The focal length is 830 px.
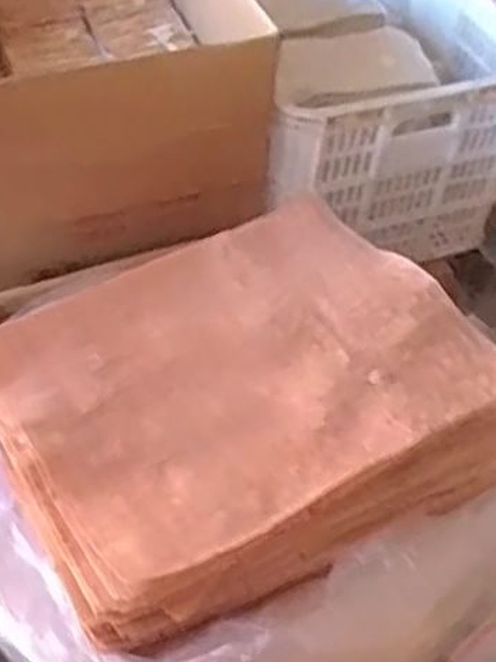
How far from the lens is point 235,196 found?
3.705ft

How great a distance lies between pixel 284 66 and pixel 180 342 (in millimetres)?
633

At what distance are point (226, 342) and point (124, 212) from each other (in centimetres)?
41.1

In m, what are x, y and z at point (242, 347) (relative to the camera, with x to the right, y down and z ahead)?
(-0.006, 0.017, 0.744)

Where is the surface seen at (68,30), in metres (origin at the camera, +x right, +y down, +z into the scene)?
(-0.274, -0.448, 1.298)

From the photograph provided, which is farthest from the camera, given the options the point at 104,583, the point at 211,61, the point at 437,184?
the point at 437,184

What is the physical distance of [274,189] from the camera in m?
1.189

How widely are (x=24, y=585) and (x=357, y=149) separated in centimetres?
75.9

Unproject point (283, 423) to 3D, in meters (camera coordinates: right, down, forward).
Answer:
(0.028, 0.078, 0.675)

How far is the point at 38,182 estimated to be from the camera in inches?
40.74

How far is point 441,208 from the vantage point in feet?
4.470

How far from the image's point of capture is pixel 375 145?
119.2cm

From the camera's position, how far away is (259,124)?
3.535ft

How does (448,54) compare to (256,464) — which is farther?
(448,54)

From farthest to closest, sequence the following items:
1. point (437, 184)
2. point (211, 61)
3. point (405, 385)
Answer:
point (437, 184)
point (211, 61)
point (405, 385)

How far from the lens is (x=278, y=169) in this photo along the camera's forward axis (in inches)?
46.08

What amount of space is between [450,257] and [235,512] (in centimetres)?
95.1

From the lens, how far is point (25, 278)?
111.3 cm

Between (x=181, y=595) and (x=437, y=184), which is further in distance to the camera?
(x=437, y=184)

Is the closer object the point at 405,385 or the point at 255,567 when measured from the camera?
the point at 255,567

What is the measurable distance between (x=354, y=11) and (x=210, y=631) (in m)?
1.129

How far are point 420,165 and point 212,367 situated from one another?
2.173 feet

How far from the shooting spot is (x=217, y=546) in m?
0.574
